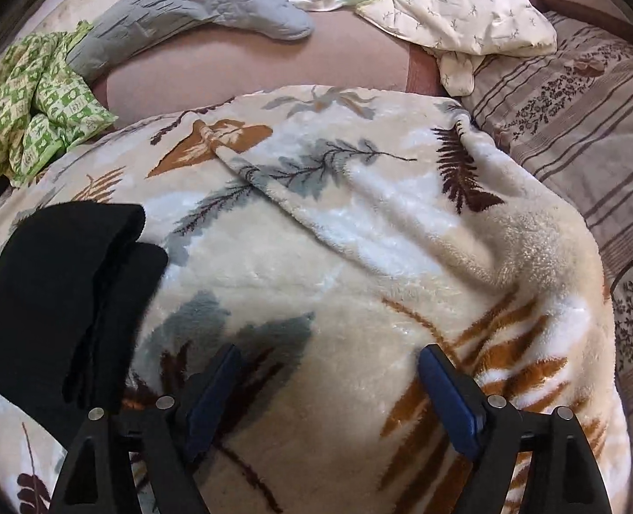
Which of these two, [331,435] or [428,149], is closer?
[331,435]

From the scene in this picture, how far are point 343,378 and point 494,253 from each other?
0.322 feet

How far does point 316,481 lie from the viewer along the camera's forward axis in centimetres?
7.7

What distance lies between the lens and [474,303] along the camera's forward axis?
12.5 centimetres

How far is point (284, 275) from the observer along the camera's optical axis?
14.6cm

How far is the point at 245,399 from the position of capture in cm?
10.3

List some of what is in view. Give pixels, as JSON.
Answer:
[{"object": "pants", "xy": [60, 297]}, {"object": "striped cushion", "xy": [584, 119]}]

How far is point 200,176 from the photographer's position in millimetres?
225

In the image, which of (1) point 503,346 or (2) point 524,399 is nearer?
(2) point 524,399

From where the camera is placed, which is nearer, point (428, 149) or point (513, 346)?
point (513, 346)

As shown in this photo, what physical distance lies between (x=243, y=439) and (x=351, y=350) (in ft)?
0.207

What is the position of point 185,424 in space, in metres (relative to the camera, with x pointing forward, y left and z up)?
(0.060, 0.039, -0.048)

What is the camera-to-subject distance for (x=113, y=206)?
0.127 meters

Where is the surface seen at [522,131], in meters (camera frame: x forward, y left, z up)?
(0.239, -0.257, 0.166)

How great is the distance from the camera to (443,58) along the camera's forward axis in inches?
14.03

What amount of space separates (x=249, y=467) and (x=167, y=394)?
52 mm

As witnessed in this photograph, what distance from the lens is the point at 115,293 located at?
11.1cm

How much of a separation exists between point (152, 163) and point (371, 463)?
1.074 ft
